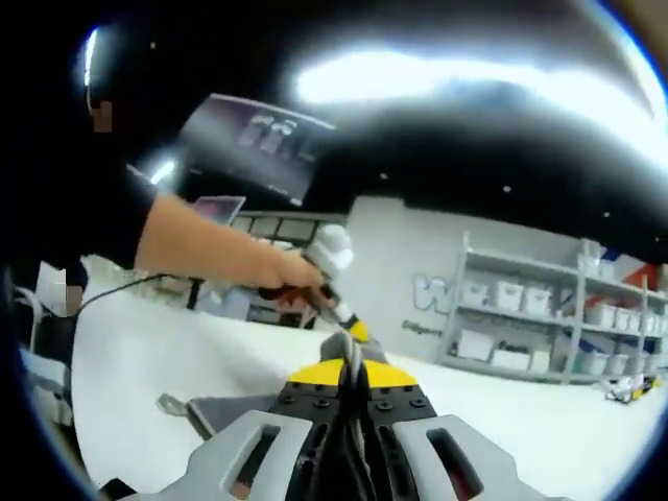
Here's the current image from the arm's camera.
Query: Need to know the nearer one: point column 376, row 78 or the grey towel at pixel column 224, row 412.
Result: That's the grey towel at pixel column 224, row 412.
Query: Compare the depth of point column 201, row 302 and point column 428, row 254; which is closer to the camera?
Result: That would be point column 201, row 302.
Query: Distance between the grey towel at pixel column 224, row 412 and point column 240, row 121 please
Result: That's roughly 0.87 metres.
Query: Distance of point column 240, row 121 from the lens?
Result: It's 0.64 metres away.
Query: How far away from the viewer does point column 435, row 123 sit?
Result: Estimated at 1.90 metres.
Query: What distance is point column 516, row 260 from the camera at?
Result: Around 1.77 metres.
